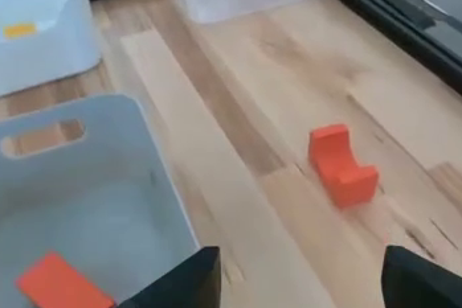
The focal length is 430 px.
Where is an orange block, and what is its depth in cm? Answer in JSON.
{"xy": [350, 181], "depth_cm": 31.0}
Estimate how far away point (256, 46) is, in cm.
47.3
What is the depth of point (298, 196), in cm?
33.7
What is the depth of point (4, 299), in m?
0.282
